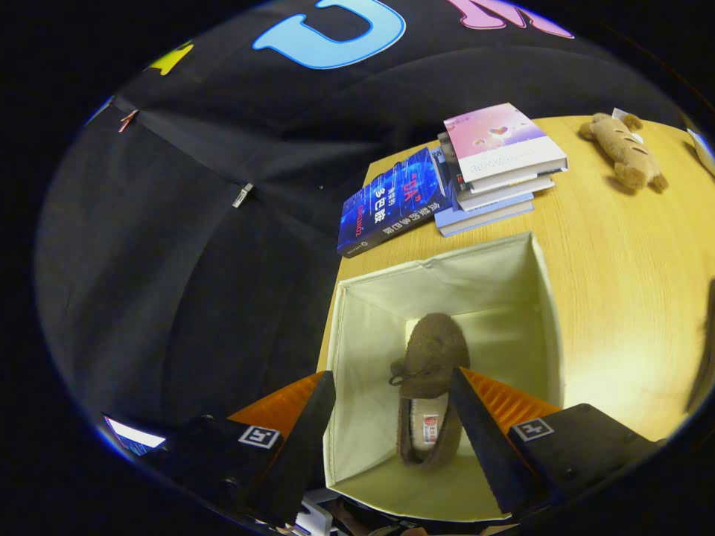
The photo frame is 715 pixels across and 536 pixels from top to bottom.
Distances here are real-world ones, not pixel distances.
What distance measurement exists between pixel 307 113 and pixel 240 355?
3.081 ft

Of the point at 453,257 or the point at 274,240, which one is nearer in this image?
the point at 453,257

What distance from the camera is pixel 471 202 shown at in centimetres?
32.4

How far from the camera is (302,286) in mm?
984

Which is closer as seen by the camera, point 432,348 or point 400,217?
point 432,348

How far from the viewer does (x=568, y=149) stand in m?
0.277

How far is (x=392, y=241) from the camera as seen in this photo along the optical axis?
46.0 centimetres

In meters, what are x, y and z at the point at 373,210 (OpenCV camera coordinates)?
(0.029, -0.129, 0.464)

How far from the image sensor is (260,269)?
2.903ft

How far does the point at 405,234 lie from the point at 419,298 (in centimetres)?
21.0

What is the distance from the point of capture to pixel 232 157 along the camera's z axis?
736 mm

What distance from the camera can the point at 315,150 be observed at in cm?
71.9

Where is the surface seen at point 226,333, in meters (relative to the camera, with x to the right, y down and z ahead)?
(-0.480, 0.260, 0.762)

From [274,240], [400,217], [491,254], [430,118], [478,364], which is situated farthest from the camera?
[274,240]

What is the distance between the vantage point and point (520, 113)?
0.913 ft

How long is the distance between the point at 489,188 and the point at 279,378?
97.3 cm

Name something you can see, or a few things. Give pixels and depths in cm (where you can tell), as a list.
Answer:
- desk (623, 246)
- books (497, 167): 26.6 cm
- plush toy (623, 152)
- box (372, 350): 27.1 cm

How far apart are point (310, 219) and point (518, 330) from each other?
0.928 meters
